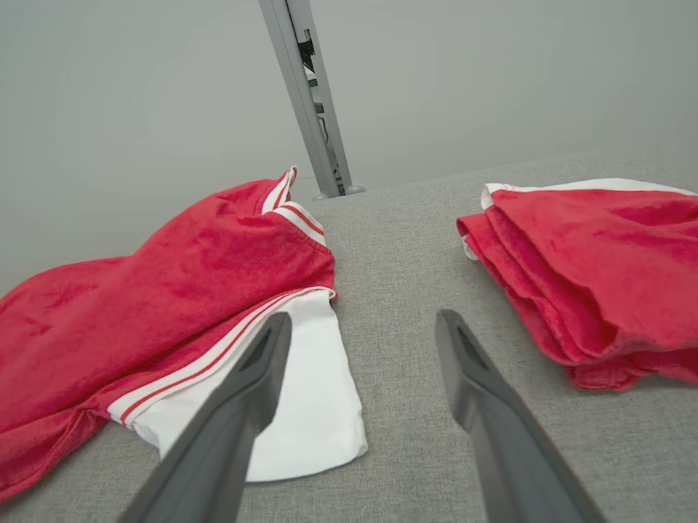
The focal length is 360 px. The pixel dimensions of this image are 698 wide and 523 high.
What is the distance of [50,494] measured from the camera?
0.606 feet

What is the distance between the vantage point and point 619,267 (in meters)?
0.163

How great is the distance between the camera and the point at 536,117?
61.1cm

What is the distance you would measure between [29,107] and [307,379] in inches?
29.44

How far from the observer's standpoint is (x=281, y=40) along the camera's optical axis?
56.6 centimetres

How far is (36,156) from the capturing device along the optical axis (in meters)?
0.673

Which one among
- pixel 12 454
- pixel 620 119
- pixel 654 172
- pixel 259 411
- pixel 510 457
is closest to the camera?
pixel 510 457

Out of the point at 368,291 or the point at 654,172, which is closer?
the point at 368,291

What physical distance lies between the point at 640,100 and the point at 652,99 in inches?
0.75

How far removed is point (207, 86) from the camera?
0.601 meters

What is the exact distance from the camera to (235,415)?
0.069 meters

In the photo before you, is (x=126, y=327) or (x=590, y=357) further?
(x=126, y=327)

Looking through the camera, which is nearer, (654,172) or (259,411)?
(259,411)

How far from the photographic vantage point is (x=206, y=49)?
0.570 meters

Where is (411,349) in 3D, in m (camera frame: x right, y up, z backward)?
(0.036, -0.051, -0.203)

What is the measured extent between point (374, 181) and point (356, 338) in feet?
1.721

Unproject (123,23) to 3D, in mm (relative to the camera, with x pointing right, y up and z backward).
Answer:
(-334, 352, -551)

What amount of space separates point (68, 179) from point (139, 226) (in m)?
0.145

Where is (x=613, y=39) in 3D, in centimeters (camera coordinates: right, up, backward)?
(39.4, 33.2, -53.4)

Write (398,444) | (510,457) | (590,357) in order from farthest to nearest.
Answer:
(398,444), (590,357), (510,457)

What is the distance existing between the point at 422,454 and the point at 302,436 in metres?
0.059

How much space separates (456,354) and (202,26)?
0.646 m

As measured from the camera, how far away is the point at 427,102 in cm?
61.1
